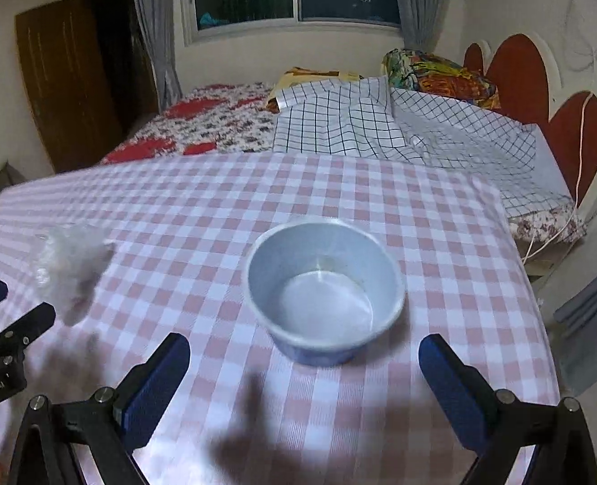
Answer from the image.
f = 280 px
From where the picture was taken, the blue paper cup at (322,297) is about nineteen centimetres away.
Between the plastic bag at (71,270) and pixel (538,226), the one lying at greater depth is pixel (538,226).
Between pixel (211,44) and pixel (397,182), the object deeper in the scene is pixel (211,44).
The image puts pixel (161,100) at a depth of one hundred eighty-two centimetres.
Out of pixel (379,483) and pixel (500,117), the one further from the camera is pixel (500,117).
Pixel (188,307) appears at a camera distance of eighteen centimetres.
